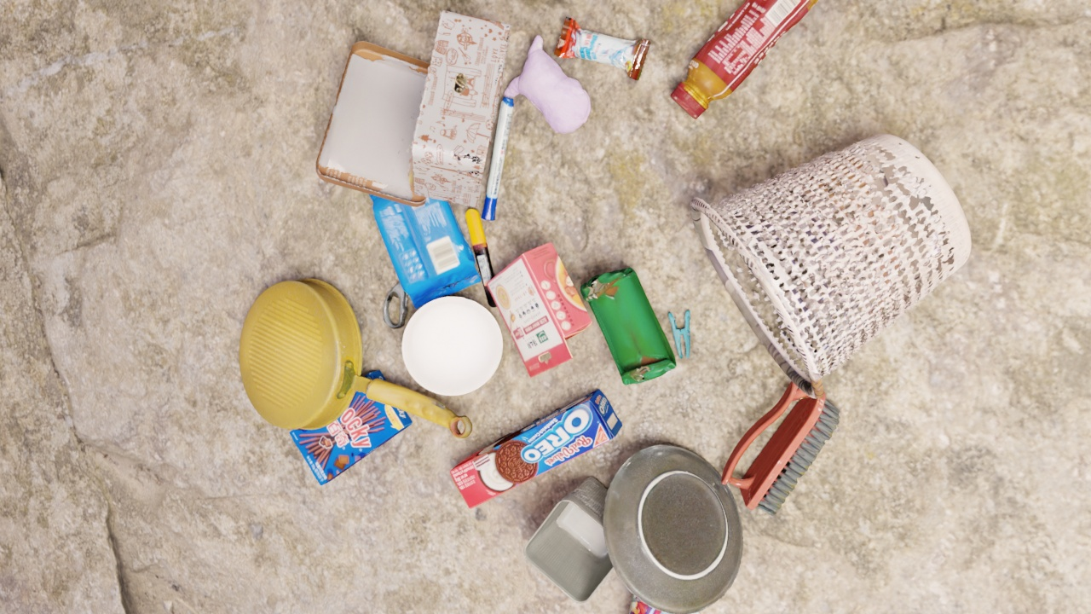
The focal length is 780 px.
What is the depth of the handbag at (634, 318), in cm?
85.9
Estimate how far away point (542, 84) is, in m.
0.885
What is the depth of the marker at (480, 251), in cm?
96.0
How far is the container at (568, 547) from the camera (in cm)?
89.5
